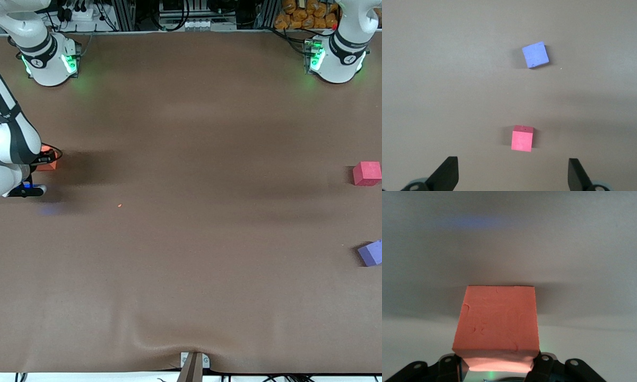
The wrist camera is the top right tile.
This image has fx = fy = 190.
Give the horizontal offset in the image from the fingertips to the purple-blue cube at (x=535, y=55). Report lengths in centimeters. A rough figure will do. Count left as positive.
-4
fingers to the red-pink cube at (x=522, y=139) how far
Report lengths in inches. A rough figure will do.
15
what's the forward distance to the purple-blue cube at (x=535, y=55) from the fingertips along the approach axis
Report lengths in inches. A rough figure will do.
14
